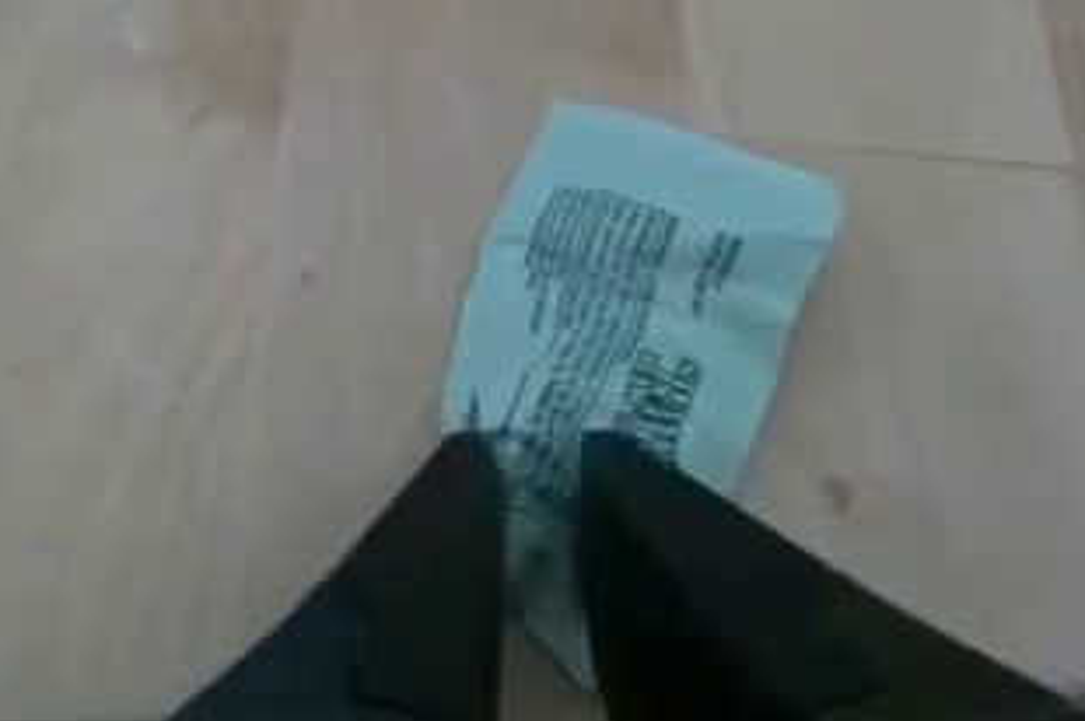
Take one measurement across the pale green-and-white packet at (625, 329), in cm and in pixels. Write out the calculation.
Actual span ≈ 4.8 cm
Opposite edges: (520, 620), (696, 133)
Apparent span = sqrt((696 - 520)^2 + (620 - 133)^2) = 518 px
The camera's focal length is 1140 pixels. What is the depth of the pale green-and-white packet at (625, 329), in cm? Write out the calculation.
Depth = focal length * actual span / apparent span = 1140 * 4.8 / 518 = 10.6 cm
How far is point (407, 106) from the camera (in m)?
0.119
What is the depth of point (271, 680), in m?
0.062
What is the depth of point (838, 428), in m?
0.106
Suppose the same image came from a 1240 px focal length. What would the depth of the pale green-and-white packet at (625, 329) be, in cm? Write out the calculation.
Depth = focal length * actual span / apparent span = 1240 * 4.8 / 518 = 11.5 cm
